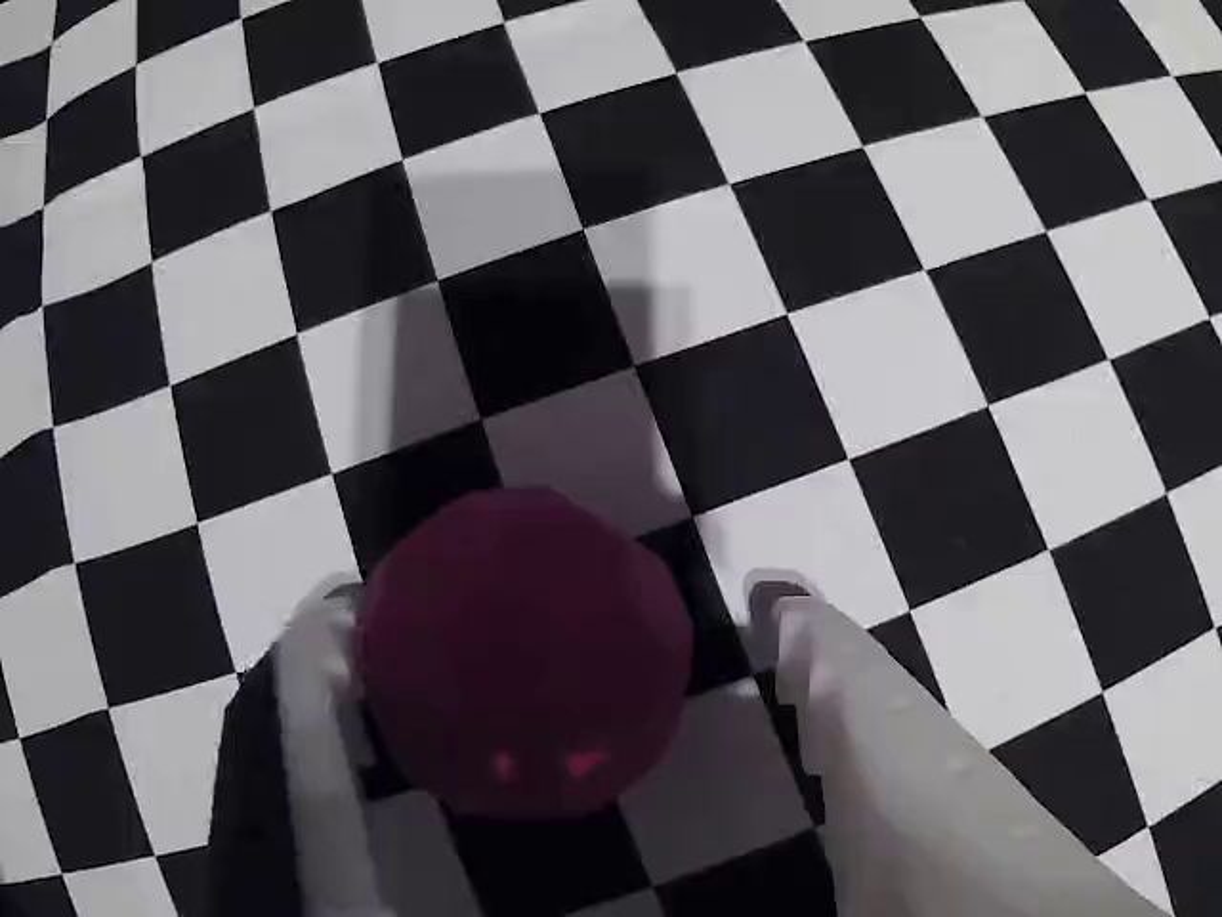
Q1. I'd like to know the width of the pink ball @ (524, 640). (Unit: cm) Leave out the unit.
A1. 3.3

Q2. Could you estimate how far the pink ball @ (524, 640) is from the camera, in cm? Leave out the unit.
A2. 9.3

